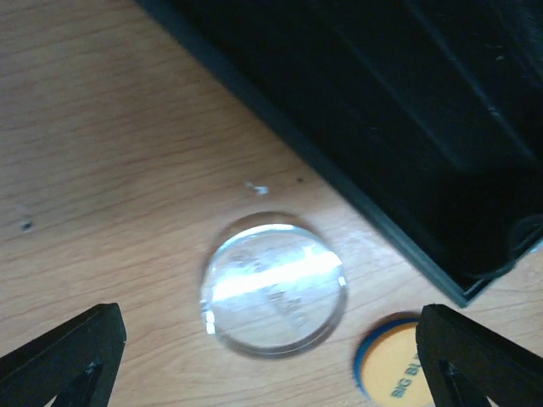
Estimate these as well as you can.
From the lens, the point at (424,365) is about 91 mm away.
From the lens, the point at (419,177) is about 130 mm away.
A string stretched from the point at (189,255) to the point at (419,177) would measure 97 mm.
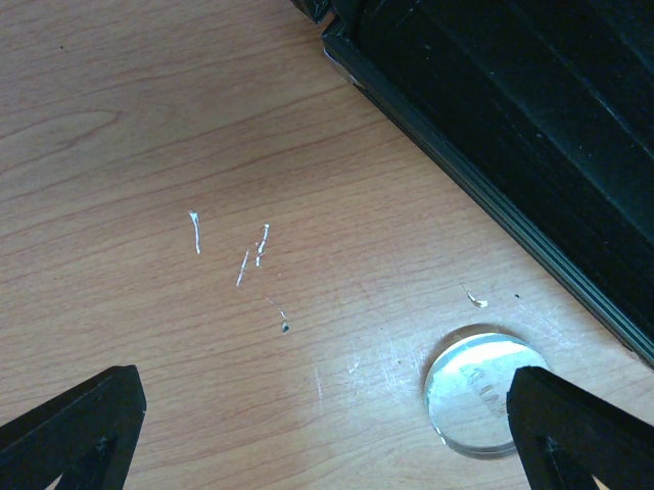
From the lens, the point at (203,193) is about 174 mm away.
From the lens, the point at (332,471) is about 200 mm away.
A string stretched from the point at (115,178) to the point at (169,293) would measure 56 mm.
